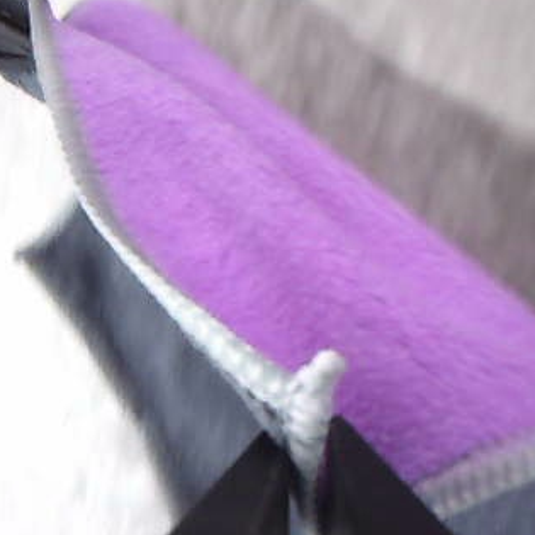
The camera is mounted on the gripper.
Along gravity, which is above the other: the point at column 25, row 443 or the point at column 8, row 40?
The point at column 8, row 40.
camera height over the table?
About 12.1 cm.
